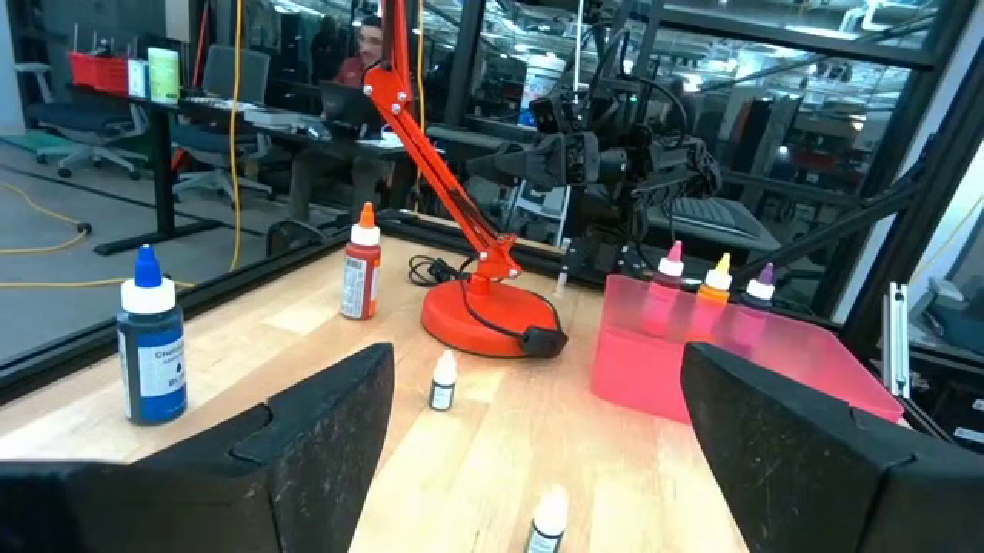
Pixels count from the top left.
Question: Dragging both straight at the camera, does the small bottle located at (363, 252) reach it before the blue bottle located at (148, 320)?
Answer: no

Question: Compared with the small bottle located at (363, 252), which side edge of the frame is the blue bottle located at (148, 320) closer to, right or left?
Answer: left

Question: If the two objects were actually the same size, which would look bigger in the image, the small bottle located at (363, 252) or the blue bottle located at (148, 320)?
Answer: the blue bottle

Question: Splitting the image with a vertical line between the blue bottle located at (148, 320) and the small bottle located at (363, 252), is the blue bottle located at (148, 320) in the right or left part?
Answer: left

